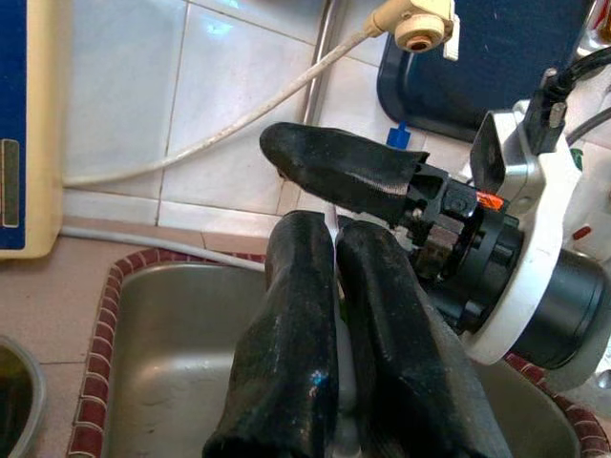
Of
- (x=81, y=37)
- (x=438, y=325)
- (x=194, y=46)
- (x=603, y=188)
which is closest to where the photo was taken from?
(x=438, y=325)

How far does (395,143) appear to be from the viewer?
53.1 cm

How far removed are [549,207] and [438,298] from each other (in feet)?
0.16

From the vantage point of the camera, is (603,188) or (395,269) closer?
(395,269)

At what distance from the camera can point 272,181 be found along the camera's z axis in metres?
0.54

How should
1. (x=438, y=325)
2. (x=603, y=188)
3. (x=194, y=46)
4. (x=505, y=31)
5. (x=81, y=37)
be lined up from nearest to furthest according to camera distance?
(x=438, y=325)
(x=81, y=37)
(x=194, y=46)
(x=505, y=31)
(x=603, y=188)

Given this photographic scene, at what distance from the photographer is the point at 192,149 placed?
47.0cm

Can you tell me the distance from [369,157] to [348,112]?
418 millimetres

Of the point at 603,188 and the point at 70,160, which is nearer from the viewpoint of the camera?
the point at 70,160

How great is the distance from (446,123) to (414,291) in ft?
1.76

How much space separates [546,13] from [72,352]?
0.68 m

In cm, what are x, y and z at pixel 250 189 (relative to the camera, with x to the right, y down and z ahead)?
(-7.6, -5.4, 52.7)

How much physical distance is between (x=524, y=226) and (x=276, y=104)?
1.234ft

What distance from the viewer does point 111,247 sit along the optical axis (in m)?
0.41

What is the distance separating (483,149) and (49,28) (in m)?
0.29

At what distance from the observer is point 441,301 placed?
0.14 metres

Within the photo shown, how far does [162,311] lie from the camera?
1.407 feet

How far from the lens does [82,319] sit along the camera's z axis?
0.953 ft

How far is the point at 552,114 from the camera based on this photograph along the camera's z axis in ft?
0.46

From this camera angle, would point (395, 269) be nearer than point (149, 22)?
Yes

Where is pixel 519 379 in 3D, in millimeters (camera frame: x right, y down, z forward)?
(225, 158, 402)

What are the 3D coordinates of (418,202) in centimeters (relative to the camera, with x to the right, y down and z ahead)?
(4.1, -1.0, 14.1)

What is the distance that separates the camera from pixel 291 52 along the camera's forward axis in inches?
19.21
